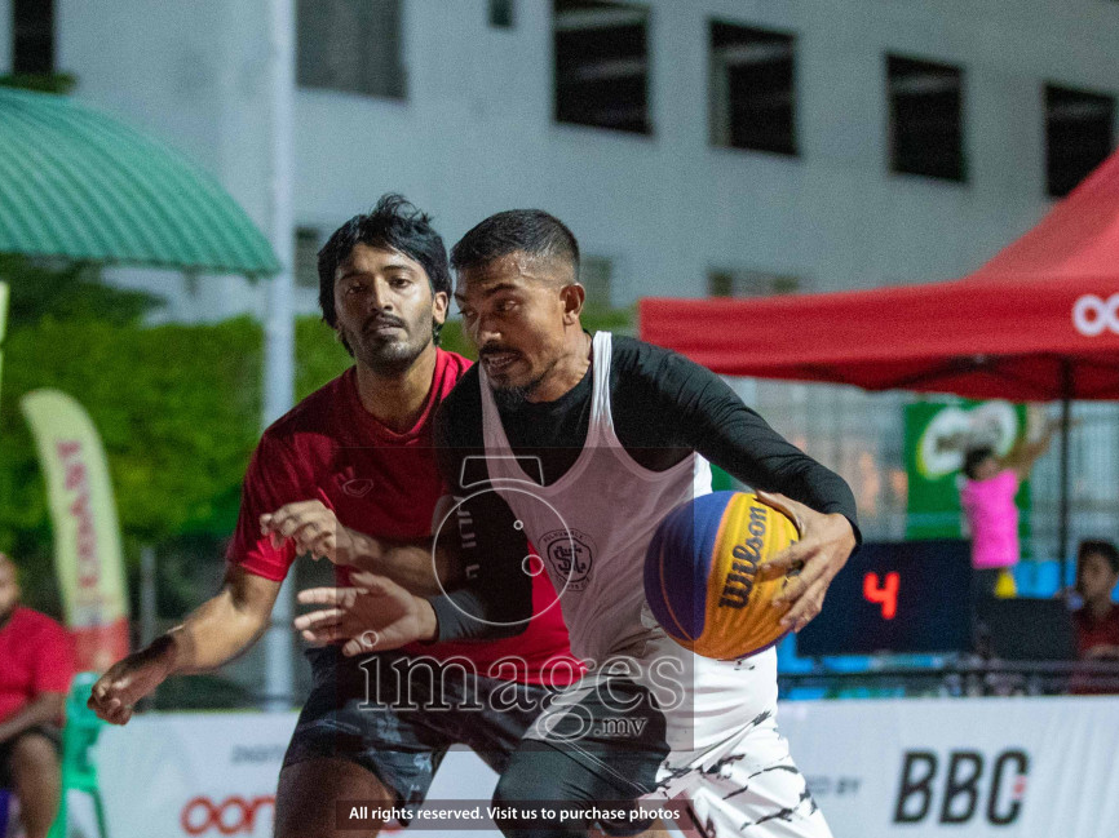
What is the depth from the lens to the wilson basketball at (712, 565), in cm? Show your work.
Edge pixels: (721, 491), (721, 660)
Actual size across the view ≈ 31.2 cm
Apparent size = 660 − 491 = 169 px
Focal length ≈ 2510 px
Depth = focal length × actual size / apparent size = 2510 × 31.2 / 169 = 463.4 cm
